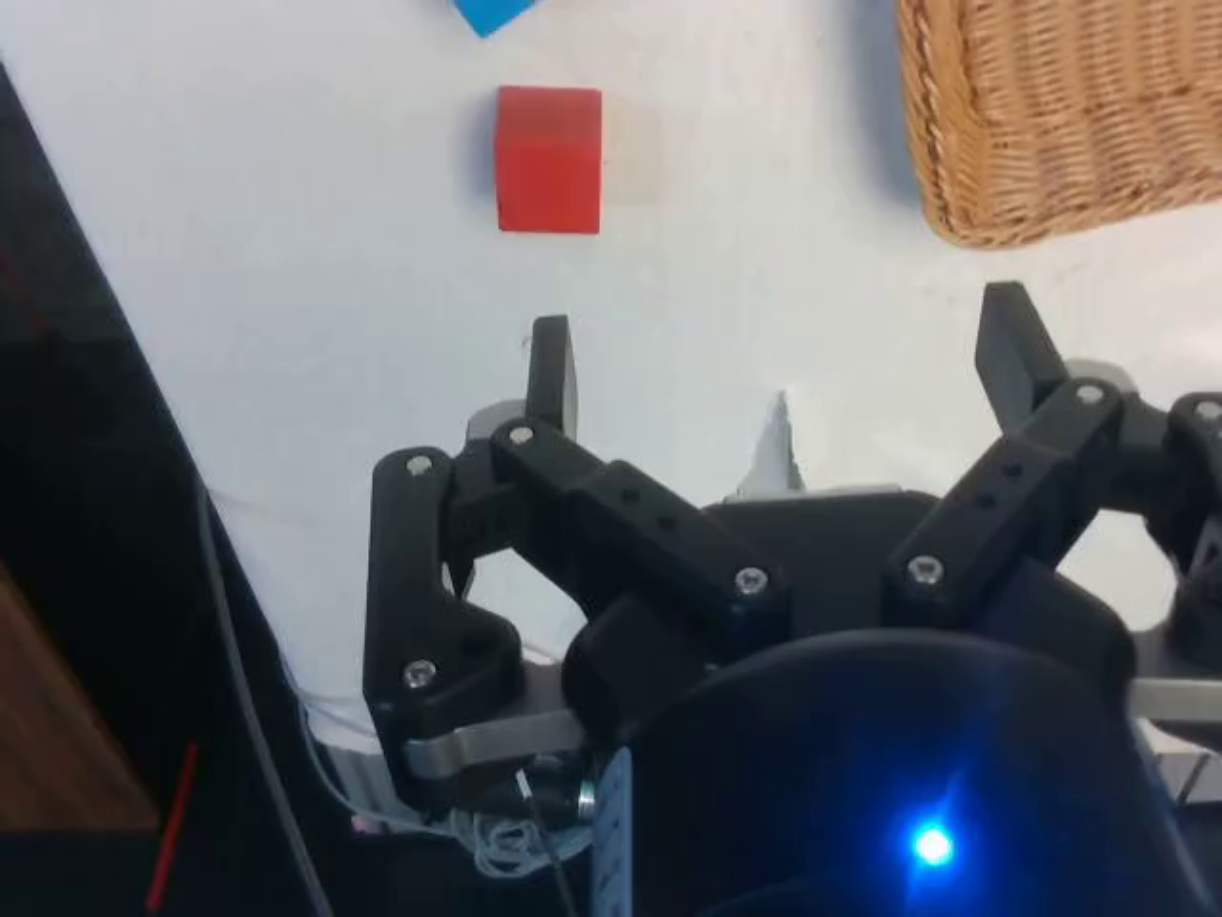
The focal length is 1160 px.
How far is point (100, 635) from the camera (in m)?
1.356
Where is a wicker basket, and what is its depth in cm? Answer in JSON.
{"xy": [1041, 115], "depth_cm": 55.5}
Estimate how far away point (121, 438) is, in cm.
159.2
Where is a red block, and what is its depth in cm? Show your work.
Location: (550, 155)
Endpoints: (547, 86), (547, 234)
Span in the image = 234 - 86 = 148 px
Real span ~ 6.9 cm
Distance from the camera = focal length * real span / span in the image = 1160 * 6.9 / 148 = 54.1 cm
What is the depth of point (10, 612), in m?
0.857
